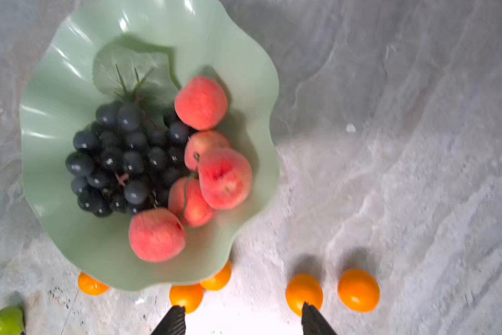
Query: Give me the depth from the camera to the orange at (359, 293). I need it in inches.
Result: It's about 7.3 inches away.
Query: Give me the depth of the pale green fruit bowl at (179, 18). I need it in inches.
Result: It's about 7.3 inches away.
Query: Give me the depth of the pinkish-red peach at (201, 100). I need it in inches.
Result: It's about 7.1 inches away.
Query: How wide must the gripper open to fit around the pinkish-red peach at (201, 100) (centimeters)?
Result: That'd be about 4.1 centimeters.
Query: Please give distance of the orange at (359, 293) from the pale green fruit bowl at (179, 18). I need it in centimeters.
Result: I get 25.3 centimeters.
